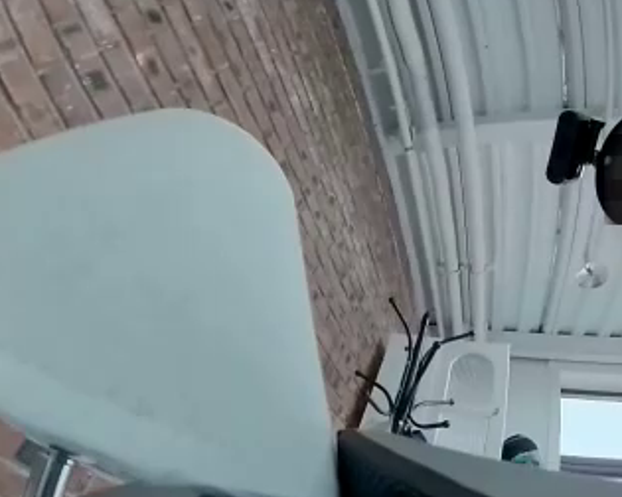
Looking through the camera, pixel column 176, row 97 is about fifty-six centimetres away.
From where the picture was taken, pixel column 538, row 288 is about one hundred ninety-one centimetres away.
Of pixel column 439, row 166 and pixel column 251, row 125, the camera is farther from pixel column 439, row 166.
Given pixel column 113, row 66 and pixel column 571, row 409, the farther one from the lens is pixel column 571, row 409.
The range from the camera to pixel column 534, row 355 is two hundred two centimetres.
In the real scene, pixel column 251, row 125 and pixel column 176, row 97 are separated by twenty-one centimetres, point to point.
